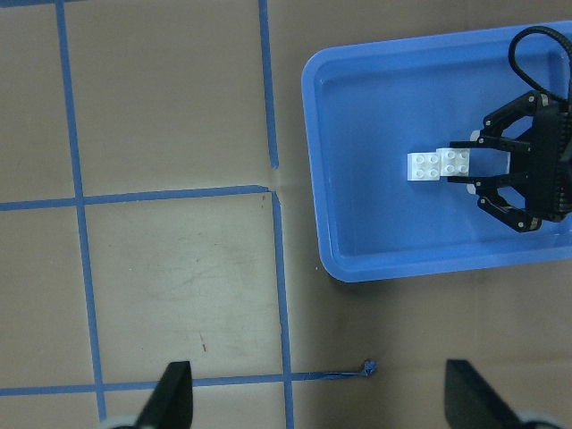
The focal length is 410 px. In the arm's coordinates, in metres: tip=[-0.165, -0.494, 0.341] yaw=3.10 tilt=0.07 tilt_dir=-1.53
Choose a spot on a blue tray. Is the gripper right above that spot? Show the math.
Blue tray: pixel (384, 100)
Where the gripper would land: (302, 250)
Offset right in the picture ≈ 0.100 m
Offset up in the picture ≈ 0.177 m
Picture right, in the arm's axes = (cos(yaw), sin(yaw)) = (cos(3.10), sin(3.10)) = (-0.999, 0.042)
Picture up, in the arm's axes = (-sin(yaw), cos(yaw)) = (-0.042, -0.999)
Move = offset right * picture right + offset up * picture up = 0.100 * (-0.999, 0.042) + 0.177 * (-0.042, -0.999) = (-0.107, -0.173) m
New position = tip + move = (-0.165, -0.494) + (-0.107, -0.173) = (-0.272, -0.667) m
Length of the move = sqrt((-0.107)^2 + (-0.173)^2) = 0.203 m
Lined up (within 0.02 m)? 0.203 >= 0.02, so no
